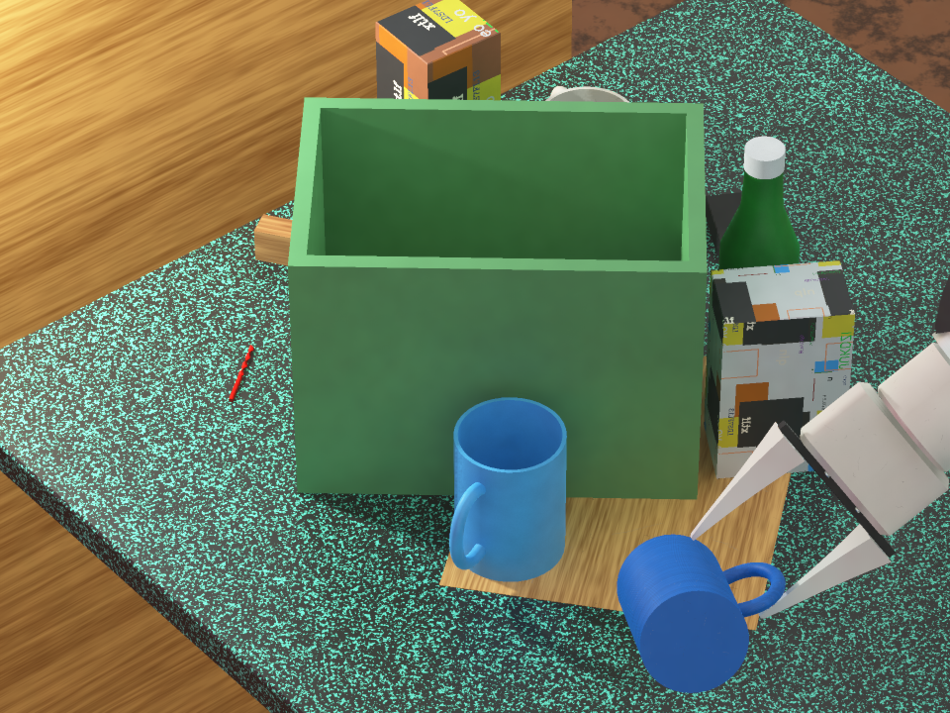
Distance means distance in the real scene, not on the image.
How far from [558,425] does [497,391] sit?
5.9 cm

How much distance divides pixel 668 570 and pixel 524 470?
0.223 metres

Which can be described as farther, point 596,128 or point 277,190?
point 277,190

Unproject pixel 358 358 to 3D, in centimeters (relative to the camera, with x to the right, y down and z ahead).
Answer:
(-8.5, 0.2, 301.4)

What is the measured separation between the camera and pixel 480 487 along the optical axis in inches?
116.86

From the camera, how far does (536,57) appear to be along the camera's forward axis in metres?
3.863

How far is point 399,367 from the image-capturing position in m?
3.018

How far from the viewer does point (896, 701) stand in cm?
293.4

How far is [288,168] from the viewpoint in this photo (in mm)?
3710

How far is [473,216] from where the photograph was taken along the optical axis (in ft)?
10.381

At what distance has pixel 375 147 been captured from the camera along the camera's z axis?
3123 millimetres

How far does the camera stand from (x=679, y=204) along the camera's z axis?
3151 mm

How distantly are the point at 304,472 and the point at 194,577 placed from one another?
122 millimetres

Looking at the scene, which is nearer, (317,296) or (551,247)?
(317,296)

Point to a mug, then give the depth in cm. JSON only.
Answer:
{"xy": [509, 489], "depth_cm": 296.8}

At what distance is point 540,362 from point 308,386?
0.566 feet

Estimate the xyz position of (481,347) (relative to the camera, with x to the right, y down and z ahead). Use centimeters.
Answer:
(0.5, -0.7, 300.3)

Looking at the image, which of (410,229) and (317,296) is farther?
(410,229)

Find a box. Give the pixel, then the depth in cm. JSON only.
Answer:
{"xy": [773, 354], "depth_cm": 303.6}
